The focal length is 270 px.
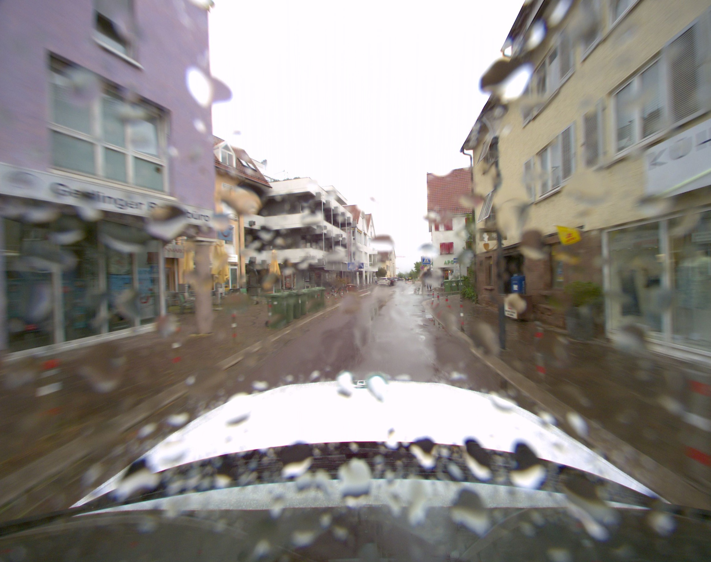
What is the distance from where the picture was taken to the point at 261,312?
12065 mm

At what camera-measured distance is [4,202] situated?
442cm

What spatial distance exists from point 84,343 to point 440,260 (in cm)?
2844

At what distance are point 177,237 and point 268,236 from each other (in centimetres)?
2163

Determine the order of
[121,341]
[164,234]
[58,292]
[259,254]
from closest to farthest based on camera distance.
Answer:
1. [58,292]
2. [121,341]
3. [164,234]
4. [259,254]

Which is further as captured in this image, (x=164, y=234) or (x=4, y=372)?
(x=164, y=234)

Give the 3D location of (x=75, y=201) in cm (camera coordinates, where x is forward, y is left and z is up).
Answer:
(506, 542, 146)

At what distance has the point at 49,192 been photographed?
4766 millimetres

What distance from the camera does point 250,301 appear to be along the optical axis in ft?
52.1

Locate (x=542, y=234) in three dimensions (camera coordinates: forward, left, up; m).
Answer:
(8.10, -5.54, 1.35)

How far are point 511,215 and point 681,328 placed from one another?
589 cm

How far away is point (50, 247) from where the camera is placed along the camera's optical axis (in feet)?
17.8

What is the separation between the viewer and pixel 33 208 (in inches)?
185

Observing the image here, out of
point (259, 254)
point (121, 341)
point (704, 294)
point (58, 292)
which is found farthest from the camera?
point (259, 254)

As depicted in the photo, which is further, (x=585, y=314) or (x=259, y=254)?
(x=259, y=254)

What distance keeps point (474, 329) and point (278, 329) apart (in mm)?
5848

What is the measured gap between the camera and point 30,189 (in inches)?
180

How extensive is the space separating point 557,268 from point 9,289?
12180 mm

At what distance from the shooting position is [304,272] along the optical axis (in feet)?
95.0

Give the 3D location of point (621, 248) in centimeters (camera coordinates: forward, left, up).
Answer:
(587, -575, 67)

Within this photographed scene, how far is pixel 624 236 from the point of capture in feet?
19.2

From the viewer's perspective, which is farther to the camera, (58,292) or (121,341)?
(121,341)

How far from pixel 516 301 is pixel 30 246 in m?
11.9
